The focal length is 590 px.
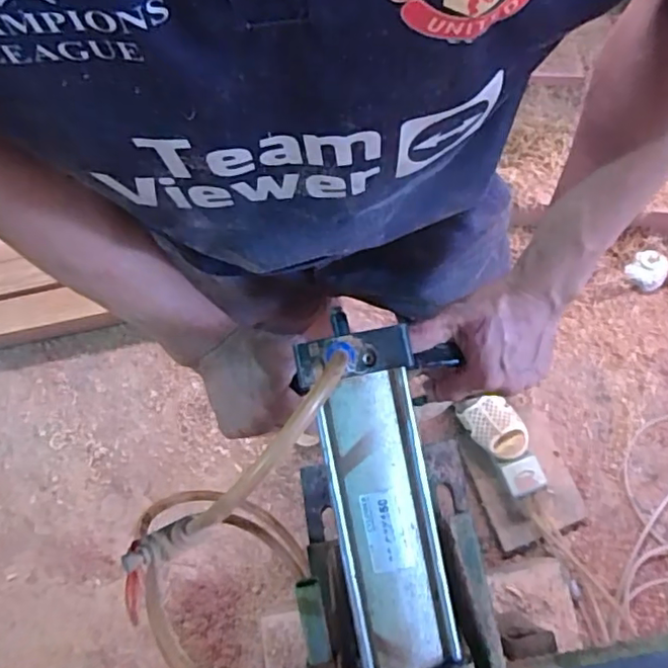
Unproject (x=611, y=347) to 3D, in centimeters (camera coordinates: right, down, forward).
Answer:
(60.4, 2.9, 124.4)

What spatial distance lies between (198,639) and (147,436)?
16.32 inches

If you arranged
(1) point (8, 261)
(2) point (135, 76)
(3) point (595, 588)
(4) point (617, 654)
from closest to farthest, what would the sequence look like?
(2) point (135, 76)
(4) point (617, 654)
(3) point (595, 588)
(1) point (8, 261)

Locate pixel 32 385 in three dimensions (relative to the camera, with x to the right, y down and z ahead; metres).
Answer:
(-0.655, 0.111, 1.330)

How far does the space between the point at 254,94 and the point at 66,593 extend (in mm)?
1246

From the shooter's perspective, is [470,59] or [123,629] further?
[123,629]

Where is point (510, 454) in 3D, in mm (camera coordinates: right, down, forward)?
(343, 233, 1121)

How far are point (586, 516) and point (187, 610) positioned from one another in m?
0.811

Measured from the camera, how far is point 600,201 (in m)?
0.409

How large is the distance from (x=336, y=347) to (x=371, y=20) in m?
0.192

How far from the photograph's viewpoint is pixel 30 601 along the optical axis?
1219 millimetres

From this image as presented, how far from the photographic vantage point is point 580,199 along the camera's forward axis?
1.362ft

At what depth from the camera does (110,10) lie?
0.206m

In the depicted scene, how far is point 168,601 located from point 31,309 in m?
0.667

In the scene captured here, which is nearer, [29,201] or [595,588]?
[29,201]

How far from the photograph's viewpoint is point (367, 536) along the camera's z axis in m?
0.372

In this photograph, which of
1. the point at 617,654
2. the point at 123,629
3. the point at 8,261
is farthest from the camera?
the point at 8,261

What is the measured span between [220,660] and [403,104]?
45.65 inches

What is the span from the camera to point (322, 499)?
51.4 centimetres

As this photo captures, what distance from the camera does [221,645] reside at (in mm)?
1150

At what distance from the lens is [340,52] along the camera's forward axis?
0.230 meters

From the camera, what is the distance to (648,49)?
355mm

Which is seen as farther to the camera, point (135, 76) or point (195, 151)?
point (195, 151)
